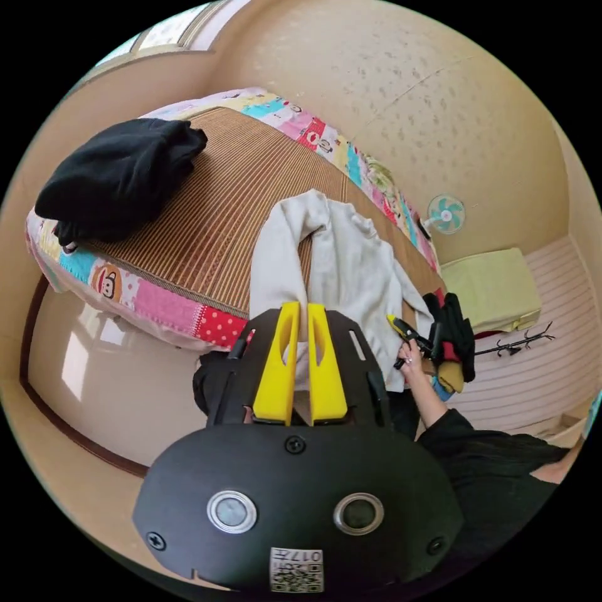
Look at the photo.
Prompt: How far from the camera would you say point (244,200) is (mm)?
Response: approximately 374 mm

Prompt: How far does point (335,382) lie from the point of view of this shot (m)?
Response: approximately 0.073 m

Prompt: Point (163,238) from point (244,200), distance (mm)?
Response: approximately 214 mm

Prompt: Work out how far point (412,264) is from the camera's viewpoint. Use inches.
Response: approximately 36.1 in

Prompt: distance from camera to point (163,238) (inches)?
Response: approximately 9.9 in

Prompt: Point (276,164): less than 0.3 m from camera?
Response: no

